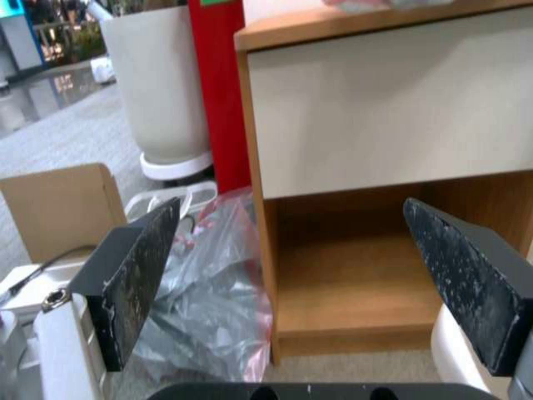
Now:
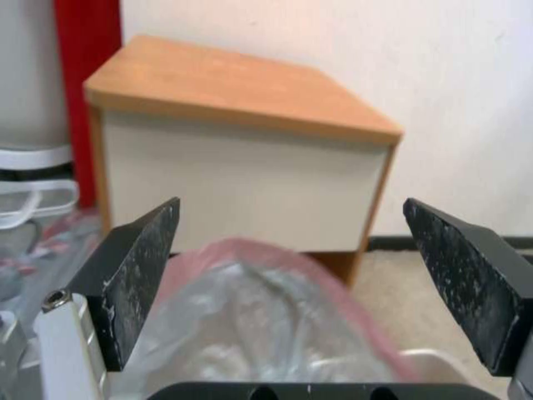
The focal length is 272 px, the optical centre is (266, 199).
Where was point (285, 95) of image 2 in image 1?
out of view
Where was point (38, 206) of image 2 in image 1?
[191, 204]
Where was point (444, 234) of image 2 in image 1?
on the gripper
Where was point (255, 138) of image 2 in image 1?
[395, 45]
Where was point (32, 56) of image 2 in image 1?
[180, 82]
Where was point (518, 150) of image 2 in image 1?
out of view
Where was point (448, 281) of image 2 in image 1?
on the gripper
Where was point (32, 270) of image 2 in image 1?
[193, 244]
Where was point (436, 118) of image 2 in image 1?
out of view
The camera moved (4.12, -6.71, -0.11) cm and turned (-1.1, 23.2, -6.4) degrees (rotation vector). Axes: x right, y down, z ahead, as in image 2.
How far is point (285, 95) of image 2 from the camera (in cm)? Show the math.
Match in image 1: out of view, so can't triangulate
Depth ≈ 37.7 cm
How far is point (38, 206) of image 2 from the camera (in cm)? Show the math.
Match in image 1: (191, 204)
Lens distortion: small
Corrected for the turn = (191, 204) rotated by (1.1, -23.2, 6.4) degrees = (49, 182)
Disparity in y = 182 − 206 = -24 px
Pixels from centre = 182 − 199 = -17 px
Depth = (focal length × move down − pixels from centre × move ahead) / disparity = (272 × (-6.71) − (-17) × (-0.11)) / (-24) = (-1825.12 − 1.87) / (-24) = -1826.99 / (-24) = 76.1 cm
